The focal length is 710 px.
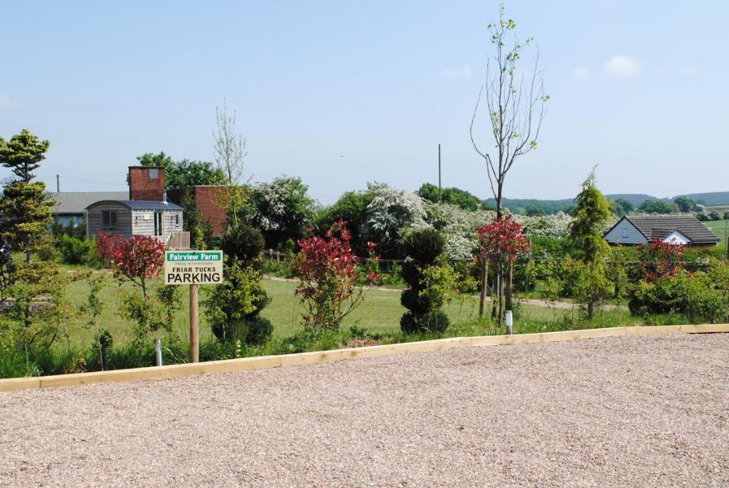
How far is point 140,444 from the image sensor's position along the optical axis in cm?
568

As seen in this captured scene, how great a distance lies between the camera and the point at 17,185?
17.2m

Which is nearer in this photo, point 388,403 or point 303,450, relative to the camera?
point 303,450

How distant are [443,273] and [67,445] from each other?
6134 millimetres

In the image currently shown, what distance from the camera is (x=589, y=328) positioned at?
37.2 feet

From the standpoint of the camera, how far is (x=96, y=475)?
5027 mm

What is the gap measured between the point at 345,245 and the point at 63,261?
72.4 feet

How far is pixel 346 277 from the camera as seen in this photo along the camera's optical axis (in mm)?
9866

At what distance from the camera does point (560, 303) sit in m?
16.5

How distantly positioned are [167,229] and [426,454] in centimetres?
3665

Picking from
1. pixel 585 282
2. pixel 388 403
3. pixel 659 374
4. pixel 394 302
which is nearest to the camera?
pixel 388 403

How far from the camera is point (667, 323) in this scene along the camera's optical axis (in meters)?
11.8

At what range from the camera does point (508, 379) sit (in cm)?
806

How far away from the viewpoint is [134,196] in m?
43.6

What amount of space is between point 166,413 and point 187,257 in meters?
2.26

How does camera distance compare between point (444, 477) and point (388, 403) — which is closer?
point (444, 477)

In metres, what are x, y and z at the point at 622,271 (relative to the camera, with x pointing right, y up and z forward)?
(4.68, -0.50, 12.95)

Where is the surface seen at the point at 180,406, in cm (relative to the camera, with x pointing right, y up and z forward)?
(-178, -157, 686)

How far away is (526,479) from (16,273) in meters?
7.05

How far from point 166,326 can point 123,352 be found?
0.58m

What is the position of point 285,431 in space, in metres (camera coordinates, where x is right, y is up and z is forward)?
(-0.67, -1.59, 6.04)

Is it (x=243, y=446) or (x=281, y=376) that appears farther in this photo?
(x=281, y=376)

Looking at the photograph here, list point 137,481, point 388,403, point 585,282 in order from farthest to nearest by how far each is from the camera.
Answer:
point 585,282, point 388,403, point 137,481
